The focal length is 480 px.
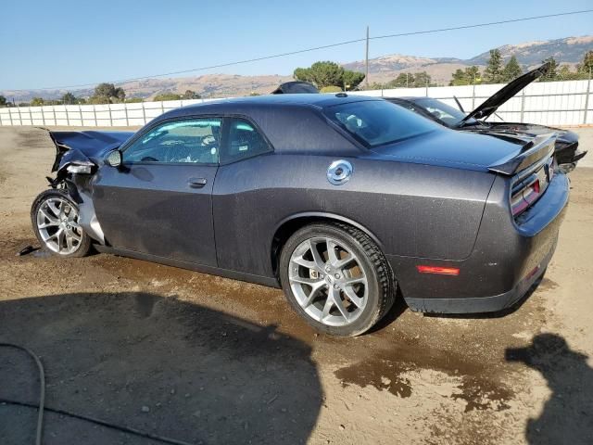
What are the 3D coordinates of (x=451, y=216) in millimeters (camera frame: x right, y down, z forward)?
(835, -32, 2559)

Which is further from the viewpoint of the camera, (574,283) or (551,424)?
(574,283)

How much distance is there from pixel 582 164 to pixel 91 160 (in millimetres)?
9227

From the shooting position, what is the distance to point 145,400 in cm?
259

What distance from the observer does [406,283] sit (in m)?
2.84

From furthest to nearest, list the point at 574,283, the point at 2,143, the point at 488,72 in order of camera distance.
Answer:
the point at 488,72, the point at 2,143, the point at 574,283

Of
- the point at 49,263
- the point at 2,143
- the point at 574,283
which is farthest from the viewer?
the point at 2,143

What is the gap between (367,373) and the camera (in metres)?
2.78

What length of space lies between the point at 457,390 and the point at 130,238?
2.90 metres

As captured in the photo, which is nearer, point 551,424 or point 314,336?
point 551,424

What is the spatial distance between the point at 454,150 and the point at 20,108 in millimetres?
50801

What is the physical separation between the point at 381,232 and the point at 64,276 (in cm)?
321

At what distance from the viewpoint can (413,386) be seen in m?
2.63

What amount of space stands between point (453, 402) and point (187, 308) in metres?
2.12

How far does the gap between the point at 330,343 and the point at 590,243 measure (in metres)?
3.18

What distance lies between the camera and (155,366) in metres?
2.94

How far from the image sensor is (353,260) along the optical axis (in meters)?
3.02

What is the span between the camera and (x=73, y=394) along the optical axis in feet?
8.77

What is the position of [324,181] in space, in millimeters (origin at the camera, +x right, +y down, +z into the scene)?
(174, -253, 2922)

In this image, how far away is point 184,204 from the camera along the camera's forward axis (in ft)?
11.8

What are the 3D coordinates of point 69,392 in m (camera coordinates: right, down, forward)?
(-1.29, 0.96, 2.69)

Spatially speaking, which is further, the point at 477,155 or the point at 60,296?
the point at 60,296

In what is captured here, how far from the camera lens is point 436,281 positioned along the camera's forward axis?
2730mm
